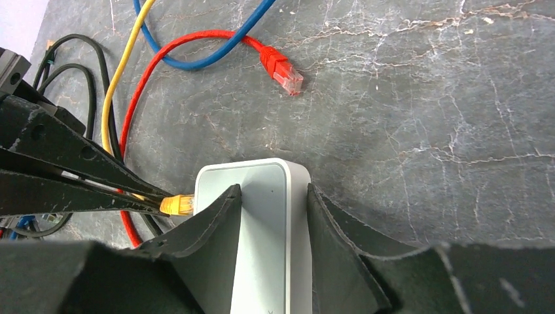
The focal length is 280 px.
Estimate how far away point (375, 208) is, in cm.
13.4
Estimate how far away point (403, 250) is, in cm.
6.9
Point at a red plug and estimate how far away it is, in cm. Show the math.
Pixel: (278, 67)
Edge pixels: (273, 78), (288, 63)
Apparent size = sqrt((288 - 273)^2 + (78 - 63)^2) = 21 px
Physical size ≈ 1.4 cm
Distance = focal length * physical size / apparent size = 280 * 1.4 / 21 = 18.7 cm
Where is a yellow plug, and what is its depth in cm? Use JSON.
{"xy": [176, 205], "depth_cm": 18.9}
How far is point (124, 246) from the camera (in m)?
0.26
